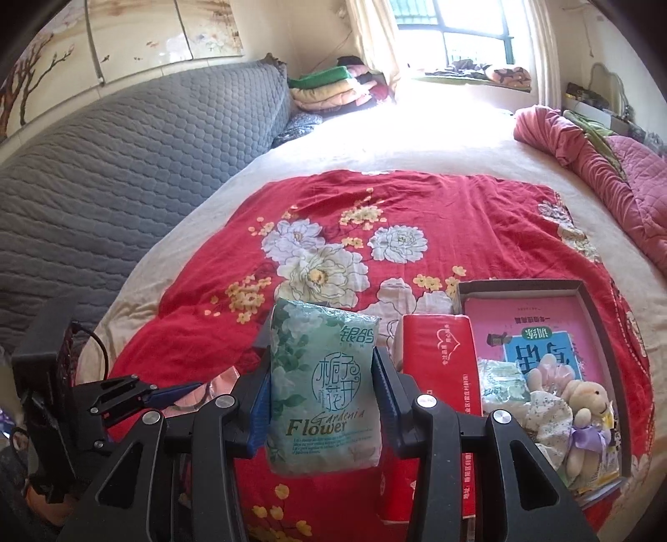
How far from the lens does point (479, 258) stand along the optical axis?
365mm

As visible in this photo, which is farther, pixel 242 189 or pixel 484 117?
pixel 484 117

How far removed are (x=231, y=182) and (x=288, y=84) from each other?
4.019 feet

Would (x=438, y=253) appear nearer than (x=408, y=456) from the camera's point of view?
No

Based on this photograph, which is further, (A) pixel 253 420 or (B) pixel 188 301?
(B) pixel 188 301

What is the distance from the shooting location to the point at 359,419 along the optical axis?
105 mm

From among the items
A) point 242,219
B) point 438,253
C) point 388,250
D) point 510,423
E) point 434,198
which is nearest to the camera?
point 510,423

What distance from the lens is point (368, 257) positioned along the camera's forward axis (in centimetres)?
42.5

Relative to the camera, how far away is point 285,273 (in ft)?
1.452

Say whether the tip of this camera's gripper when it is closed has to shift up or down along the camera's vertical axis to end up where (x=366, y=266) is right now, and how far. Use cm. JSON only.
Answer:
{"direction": "up", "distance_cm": 6.8}

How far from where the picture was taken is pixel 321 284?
0.403m

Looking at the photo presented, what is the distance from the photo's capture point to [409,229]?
45.8 centimetres

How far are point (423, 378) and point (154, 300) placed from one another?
54.3 centimetres

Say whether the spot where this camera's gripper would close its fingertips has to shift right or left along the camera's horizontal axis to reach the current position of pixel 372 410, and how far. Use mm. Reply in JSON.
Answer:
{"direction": "right", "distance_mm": 19}

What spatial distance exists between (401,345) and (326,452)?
0.432 ft

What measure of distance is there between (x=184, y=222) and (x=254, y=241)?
37.0 cm

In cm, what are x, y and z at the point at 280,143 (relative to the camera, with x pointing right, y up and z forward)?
(-25.4, 75.5, 120.6)

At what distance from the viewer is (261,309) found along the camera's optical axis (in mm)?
391

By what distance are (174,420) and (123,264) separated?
28.68 inches

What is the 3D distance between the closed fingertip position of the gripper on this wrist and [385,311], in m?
0.217

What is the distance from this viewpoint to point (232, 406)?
75mm

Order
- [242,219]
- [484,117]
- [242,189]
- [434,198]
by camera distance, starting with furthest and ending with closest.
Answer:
[484,117] → [242,189] → [242,219] → [434,198]

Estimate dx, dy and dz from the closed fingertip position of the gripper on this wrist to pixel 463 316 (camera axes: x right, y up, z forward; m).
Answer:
(0.124, 0.008, 0.086)

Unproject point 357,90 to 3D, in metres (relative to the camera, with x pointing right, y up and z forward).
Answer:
(0.204, 1.379, 1.434)

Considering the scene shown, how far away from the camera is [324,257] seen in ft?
1.477

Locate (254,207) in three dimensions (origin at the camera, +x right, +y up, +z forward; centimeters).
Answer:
(-19.1, 20.4, 62.9)

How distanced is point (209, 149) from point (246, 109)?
40.2cm
